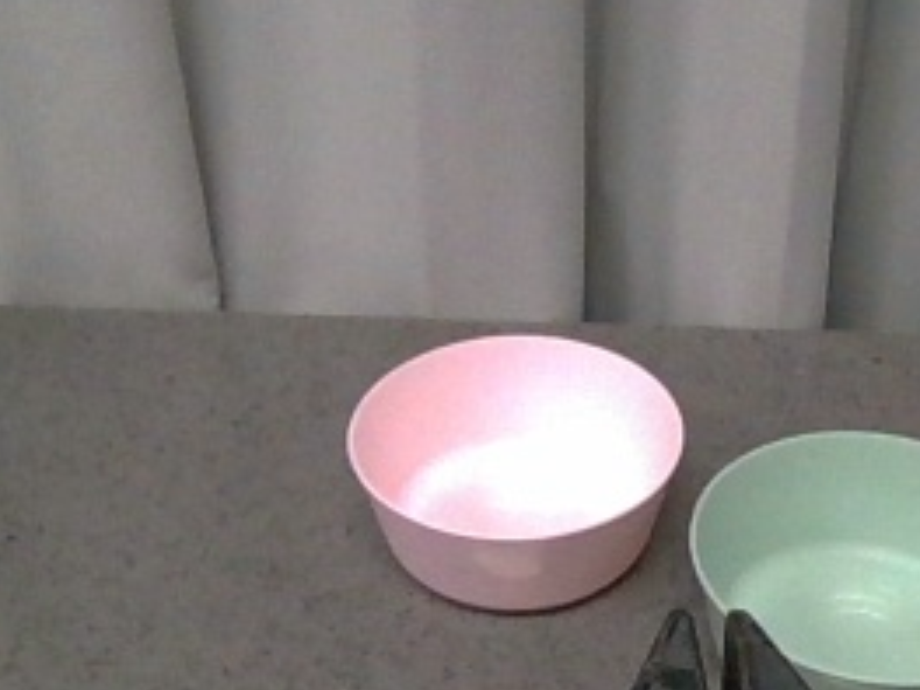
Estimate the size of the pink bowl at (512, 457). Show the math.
True size ≈ 11.3 cm
Edge pixels: (358, 474), (669, 474)
Size in pixels = 669 - 358 = 311 px
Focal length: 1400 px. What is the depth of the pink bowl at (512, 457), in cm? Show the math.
Distance = focal length · true size / size in pixels = 1400 · 11.3 / 311 = 50.9 cm
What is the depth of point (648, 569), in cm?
50.5
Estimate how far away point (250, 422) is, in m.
0.59
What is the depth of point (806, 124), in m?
0.60
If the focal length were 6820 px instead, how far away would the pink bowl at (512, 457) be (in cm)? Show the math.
Distance = focal length · true size / size in pixels = 6820 · 11.3 / 311 = 247.8 cm
